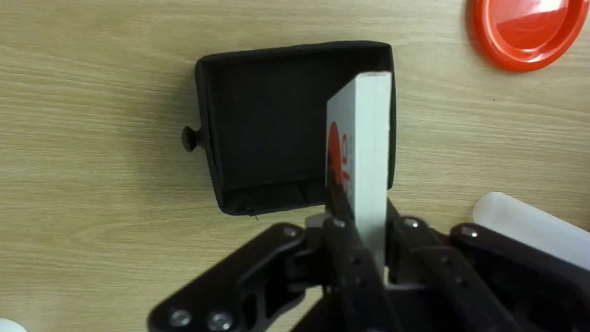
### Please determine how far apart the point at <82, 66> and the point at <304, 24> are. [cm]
The distance is about 21cm.

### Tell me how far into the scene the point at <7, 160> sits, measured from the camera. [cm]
Maybe 32cm.

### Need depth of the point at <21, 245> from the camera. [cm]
The depth is 34cm.

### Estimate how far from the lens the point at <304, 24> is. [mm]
Close to 339mm.

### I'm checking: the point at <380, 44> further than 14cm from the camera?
Yes.

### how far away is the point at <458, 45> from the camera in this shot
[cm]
About 37cm from the camera.

